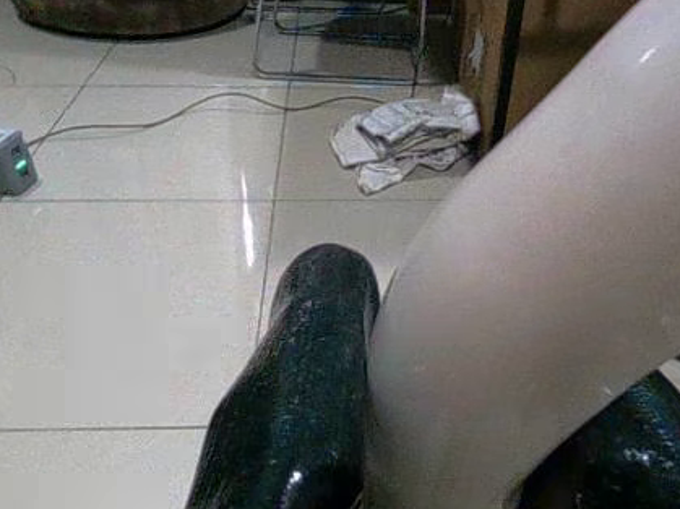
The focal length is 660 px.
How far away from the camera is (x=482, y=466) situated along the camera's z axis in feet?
0.211

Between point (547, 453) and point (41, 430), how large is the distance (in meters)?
0.911

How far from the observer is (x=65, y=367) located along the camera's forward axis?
93.2 cm

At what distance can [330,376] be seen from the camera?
0.201 ft

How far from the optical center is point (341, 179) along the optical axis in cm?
128.9

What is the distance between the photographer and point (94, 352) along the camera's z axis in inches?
37.41

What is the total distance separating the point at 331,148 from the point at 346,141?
0.035m

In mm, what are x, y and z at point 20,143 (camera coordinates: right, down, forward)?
(-588, -206, 1238)

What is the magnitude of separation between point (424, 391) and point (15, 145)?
132.6cm

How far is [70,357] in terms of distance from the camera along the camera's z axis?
94.6 cm

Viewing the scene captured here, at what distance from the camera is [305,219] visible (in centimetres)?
118.6

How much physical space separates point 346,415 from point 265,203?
118.0 cm

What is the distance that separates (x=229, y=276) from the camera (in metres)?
1.070

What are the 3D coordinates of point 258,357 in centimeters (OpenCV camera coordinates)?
(-0.8, 1.1, 6.9)

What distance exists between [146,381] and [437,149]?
707mm

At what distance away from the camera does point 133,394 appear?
0.897 m

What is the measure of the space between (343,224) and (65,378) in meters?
0.509

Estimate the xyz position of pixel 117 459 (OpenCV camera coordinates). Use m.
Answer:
(-0.270, 0.250, 0.827)
